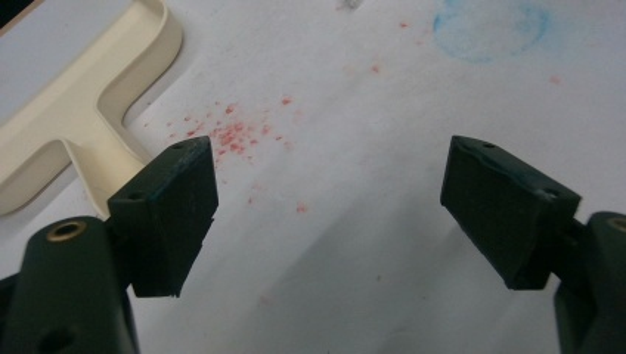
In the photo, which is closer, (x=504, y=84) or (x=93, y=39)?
(x=504, y=84)

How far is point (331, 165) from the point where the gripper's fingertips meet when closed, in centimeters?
2.9

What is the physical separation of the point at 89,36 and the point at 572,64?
322mm

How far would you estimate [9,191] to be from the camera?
176 millimetres

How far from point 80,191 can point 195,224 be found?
0.13 m

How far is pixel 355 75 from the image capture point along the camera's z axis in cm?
15.3

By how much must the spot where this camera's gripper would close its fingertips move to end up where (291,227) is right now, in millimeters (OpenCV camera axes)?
(-13, 25, 22)

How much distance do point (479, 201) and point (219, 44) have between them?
0.580ft

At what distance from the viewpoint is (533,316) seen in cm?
9.4

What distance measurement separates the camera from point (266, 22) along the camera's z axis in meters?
0.19

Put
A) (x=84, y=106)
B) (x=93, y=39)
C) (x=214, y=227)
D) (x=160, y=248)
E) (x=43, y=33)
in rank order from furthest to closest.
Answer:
1. (x=43, y=33)
2. (x=93, y=39)
3. (x=84, y=106)
4. (x=214, y=227)
5. (x=160, y=248)

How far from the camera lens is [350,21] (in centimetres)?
17.1

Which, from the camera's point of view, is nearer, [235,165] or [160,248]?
[160,248]

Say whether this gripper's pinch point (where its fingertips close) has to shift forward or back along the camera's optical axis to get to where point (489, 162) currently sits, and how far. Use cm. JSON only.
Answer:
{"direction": "back", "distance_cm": 3.0}

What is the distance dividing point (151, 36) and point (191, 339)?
0.20 metres

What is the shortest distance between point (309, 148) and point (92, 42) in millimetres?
217

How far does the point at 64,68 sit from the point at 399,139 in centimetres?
25.9

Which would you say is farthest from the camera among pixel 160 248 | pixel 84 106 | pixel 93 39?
pixel 93 39

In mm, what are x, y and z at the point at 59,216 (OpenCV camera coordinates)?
(-139, 21, 174)

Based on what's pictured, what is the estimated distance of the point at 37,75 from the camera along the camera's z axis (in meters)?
0.26

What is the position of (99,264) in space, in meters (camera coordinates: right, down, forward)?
(-0.040, 0.016, 0.060)

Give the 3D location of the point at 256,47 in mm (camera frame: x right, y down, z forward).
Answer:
(-33, -75, 185)

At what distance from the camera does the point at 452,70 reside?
139 millimetres

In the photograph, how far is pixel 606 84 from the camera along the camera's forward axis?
0.12 meters

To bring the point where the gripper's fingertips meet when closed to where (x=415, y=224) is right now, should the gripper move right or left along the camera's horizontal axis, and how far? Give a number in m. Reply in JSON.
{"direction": "right", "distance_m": 0.032}

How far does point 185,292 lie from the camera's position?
0.13 metres

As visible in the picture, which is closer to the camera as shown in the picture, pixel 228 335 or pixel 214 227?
pixel 228 335
